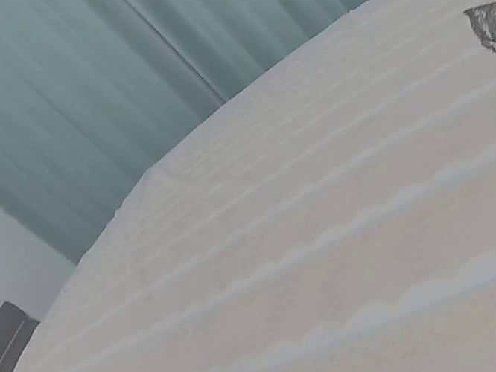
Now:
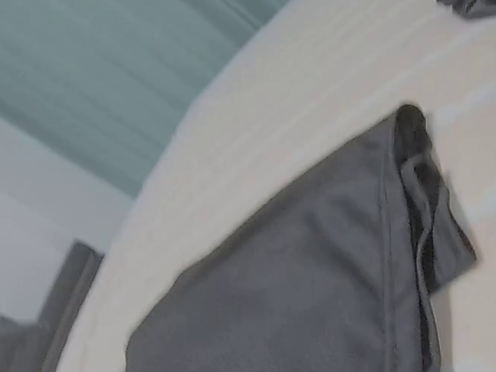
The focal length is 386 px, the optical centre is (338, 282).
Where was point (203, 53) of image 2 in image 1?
[163, 120]
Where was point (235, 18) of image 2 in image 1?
[201, 88]
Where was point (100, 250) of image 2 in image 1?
[33, 316]
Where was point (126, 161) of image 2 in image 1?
[70, 224]
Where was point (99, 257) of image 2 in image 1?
[31, 324]
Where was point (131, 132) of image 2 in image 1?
[78, 195]
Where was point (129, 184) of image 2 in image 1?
[71, 248]
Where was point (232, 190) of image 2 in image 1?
[170, 360]
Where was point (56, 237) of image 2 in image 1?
out of view
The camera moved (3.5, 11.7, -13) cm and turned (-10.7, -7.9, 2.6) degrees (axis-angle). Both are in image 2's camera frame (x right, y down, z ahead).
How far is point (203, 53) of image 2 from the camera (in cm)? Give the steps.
Same point in image 1: (163, 120)
Lens distortion: too large to triangulate
Depth ≈ 158.9 cm
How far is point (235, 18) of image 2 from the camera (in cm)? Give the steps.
Same point in image 1: (201, 88)
Lens distortion: too large to triangulate
Depth ≈ 143.7 cm
